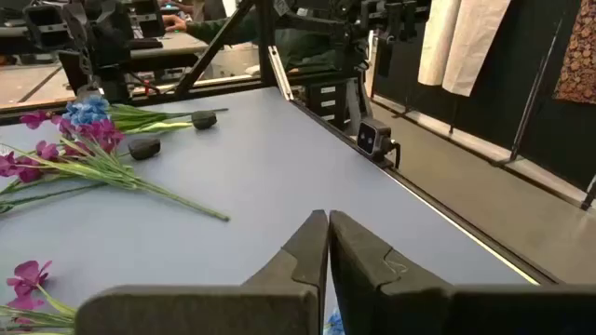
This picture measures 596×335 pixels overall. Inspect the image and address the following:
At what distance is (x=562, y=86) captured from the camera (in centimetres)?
139.5

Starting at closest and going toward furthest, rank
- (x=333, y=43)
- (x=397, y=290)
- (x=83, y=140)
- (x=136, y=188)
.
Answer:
(x=397, y=290) < (x=136, y=188) < (x=83, y=140) < (x=333, y=43)

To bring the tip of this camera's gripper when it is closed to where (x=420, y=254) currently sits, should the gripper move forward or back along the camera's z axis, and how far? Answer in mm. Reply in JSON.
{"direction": "forward", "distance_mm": 187}

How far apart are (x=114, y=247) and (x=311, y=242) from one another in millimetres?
311

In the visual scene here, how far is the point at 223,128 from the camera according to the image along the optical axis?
0.56 m

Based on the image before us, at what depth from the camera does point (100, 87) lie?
64.6 centimetres

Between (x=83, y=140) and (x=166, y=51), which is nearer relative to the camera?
(x=83, y=140)

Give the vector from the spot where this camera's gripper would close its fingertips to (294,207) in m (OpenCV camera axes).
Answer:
(-0.017, 0.026, 0.253)

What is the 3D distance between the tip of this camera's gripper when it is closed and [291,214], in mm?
246

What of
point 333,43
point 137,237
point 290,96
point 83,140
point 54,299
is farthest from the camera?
point 333,43

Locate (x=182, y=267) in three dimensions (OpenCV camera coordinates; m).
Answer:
(-0.112, 0.093, 0.287)

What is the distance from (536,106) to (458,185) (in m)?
0.57

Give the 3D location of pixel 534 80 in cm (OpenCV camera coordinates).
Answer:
(119.1, -45.9, 152.3)

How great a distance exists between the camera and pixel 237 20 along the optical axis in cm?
70.4

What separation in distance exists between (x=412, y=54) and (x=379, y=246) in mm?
2466

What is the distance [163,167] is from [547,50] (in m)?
1.80

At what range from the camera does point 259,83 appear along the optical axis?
789mm

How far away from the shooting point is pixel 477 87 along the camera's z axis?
180.9 cm

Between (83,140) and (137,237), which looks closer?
(137,237)

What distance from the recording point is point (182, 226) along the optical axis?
1.102ft

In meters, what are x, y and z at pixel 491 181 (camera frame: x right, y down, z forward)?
(1.022, 0.062, 1.606)

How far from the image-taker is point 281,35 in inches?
33.86

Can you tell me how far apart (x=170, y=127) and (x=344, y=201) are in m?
0.35

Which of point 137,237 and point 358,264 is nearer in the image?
point 358,264

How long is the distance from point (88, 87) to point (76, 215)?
493mm

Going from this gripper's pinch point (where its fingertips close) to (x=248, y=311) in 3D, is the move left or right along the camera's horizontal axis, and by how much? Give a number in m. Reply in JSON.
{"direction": "left", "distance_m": 0.016}

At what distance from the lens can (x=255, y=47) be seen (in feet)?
2.73
